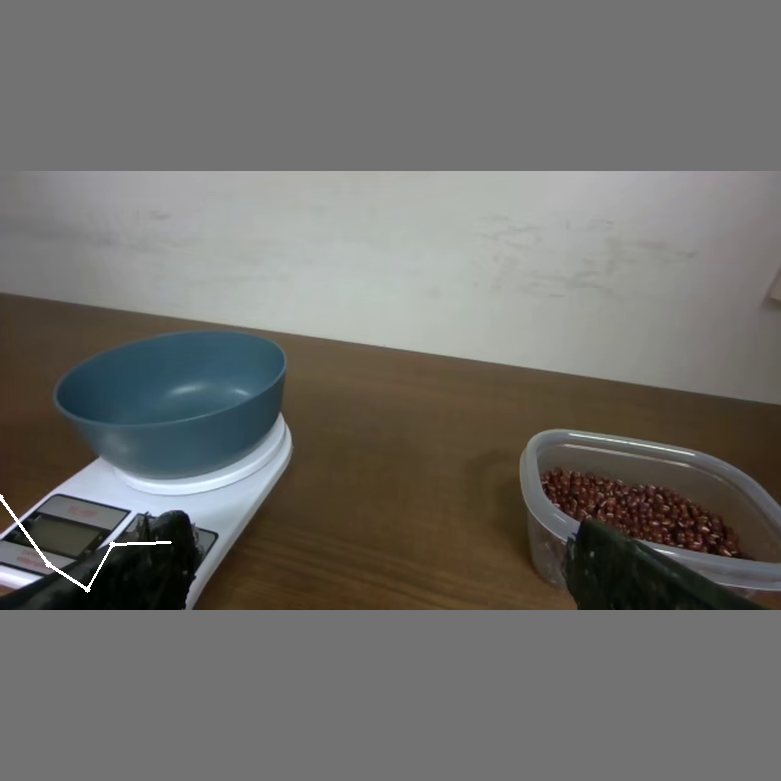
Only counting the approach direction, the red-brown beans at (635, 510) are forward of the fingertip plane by 6.3 inches.
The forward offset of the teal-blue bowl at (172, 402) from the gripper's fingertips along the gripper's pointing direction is 10.6 inches.
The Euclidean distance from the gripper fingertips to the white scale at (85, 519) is 11.6 inches.
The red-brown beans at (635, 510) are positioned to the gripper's right.
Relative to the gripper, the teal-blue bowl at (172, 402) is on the left.
